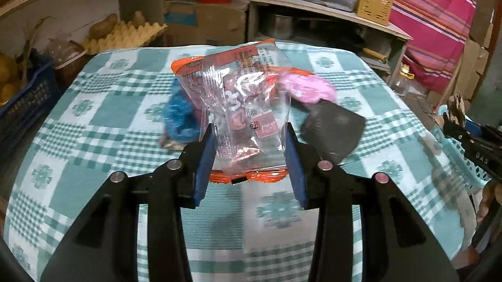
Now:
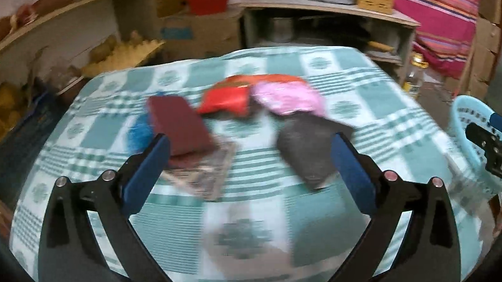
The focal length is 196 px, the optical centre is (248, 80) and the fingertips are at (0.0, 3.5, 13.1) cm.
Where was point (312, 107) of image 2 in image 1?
[329, 98]
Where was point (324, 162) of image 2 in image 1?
[345, 144]
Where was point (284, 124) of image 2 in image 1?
[307, 110]
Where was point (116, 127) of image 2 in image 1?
[132, 106]
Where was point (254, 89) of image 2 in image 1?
[279, 78]
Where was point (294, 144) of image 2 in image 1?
[320, 127]
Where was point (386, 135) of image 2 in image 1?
[384, 128]
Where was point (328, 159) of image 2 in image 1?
[347, 141]
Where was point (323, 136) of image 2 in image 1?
[344, 120]
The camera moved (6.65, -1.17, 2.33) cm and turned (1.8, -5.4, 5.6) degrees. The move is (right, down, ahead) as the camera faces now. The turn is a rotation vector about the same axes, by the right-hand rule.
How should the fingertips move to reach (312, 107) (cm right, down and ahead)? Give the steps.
In image 1: (329, 98)
Lens distortion: too large to triangulate
Depth by eye ≈ 23.7 cm
Right of the camera ≈ 8.0 cm
Down from the camera ≈ 3.4 cm
Offset = (right, down, depth) − fingertips = (8.0, 3.4, 23.7) − (0.0, 3.5, 13.1) = (8.0, -0.1, 10.6) cm
Would closing now pinch that exact spot? no
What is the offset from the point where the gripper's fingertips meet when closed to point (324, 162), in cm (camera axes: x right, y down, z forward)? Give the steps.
In image 1: (345, 144)
Lens distortion: too large to triangulate
Depth by eye ≈ 15.5 cm
Right of the camera ≈ 6.8 cm
Down from the camera ≈ 7.4 cm
Offset = (right, down, depth) − fingertips = (6.8, 7.4, 15.5) − (0.0, 3.5, 13.1) = (6.8, 3.9, 2.4) cm
Would closing now pinch that exact spot? no
